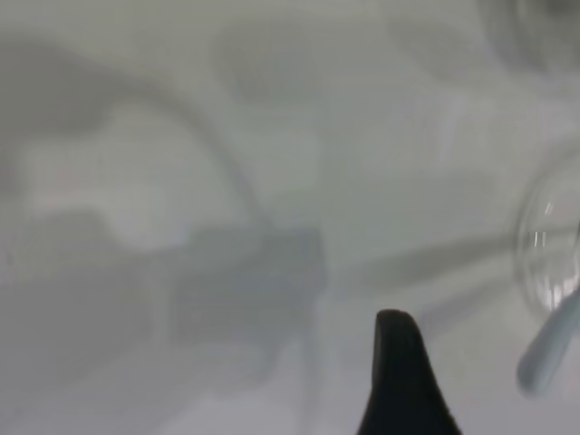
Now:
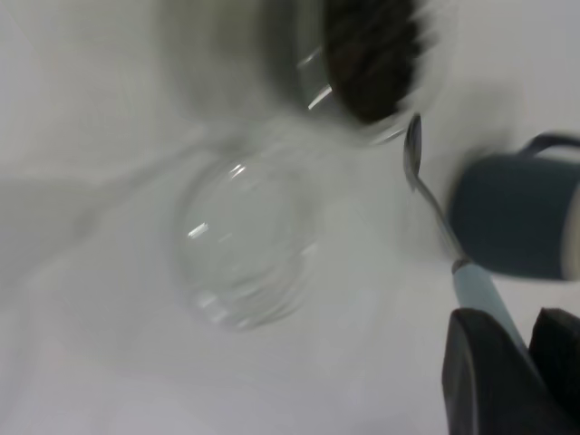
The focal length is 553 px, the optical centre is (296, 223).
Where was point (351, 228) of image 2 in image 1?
out of view
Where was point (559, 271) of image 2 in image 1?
out of view
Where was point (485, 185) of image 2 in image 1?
out of view
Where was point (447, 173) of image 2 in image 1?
out of view
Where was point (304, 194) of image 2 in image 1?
out of view
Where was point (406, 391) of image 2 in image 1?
out of view
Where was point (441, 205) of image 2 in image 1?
out of view
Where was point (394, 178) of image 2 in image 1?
out of view
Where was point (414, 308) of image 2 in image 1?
out of view
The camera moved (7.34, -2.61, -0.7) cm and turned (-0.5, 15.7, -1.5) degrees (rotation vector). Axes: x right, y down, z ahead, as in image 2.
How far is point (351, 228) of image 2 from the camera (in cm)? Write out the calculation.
In image 1: out of view, so can't triangulate
Estimated depth ≈ 35.1 cm
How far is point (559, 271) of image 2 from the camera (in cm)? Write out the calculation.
In image 1: out of view, so can't triangulate
Estimated depth ≈ 37.0 cm
